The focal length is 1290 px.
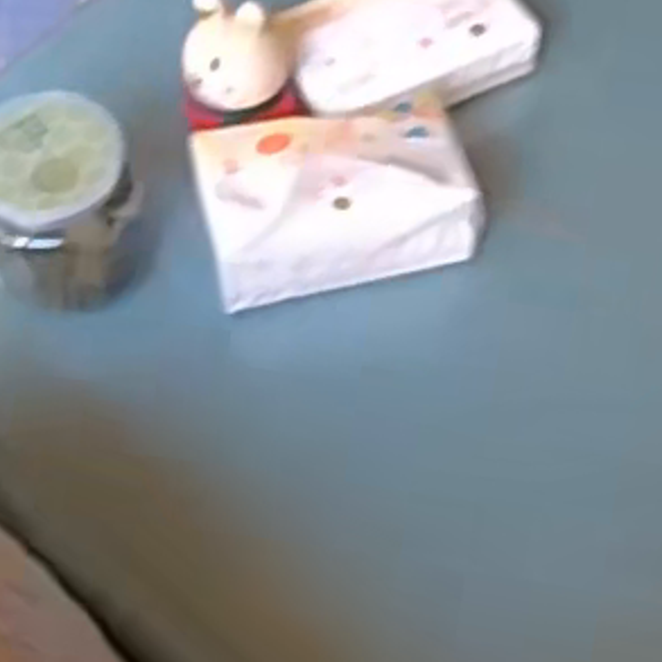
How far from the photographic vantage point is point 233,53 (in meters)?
0.789

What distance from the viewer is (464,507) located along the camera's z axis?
93.7 cm

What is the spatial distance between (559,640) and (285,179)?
0.398 metres

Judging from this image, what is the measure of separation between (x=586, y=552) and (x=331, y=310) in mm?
253

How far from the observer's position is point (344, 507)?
3.076 ft

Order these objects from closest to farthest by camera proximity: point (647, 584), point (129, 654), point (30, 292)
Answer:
point (129, 654) < point (30, 292) < point (647, 584)

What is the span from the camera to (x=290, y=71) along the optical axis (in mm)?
833

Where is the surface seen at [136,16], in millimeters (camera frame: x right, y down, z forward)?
(-138, -222, 935)

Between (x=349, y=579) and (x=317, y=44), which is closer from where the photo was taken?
(x=317, y=44)

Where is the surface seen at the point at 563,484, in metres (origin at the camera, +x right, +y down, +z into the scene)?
(0.168, 0.111, 0.925)

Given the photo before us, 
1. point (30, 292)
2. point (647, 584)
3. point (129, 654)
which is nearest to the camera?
point (129, 654)

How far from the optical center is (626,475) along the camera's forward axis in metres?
0.911

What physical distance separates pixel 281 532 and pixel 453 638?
14.8 cm

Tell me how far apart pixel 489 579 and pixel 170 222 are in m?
0.348

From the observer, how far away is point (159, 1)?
94.8cm

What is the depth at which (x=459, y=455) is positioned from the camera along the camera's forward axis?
0.937 meters

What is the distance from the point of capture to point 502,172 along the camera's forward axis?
930 millimetres

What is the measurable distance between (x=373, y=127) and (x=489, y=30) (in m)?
0.128

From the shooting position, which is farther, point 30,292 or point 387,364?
point 387,364

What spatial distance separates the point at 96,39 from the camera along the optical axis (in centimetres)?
90.9

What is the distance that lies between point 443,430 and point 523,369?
0.236 ft

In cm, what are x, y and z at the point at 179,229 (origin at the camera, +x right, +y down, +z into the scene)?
(-9.7, -6.4, 83.2)

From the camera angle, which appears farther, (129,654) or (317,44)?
(317,44)
